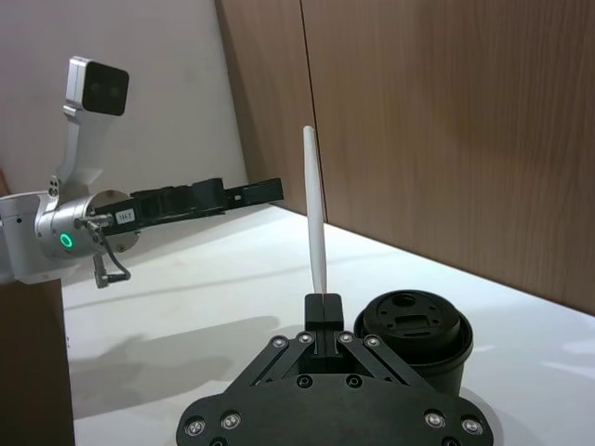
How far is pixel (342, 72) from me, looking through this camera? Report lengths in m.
Somewhere near 0.616 m.
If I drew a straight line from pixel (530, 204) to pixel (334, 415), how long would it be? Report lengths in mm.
Around 425 mm.
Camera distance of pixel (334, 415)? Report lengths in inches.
It's roughly 4.1 in from the lens.
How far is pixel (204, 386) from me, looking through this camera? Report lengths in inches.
Depth: 15.6 in.
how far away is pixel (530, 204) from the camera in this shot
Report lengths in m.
Close to 0.428 m.
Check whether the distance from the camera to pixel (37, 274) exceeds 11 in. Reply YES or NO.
YES
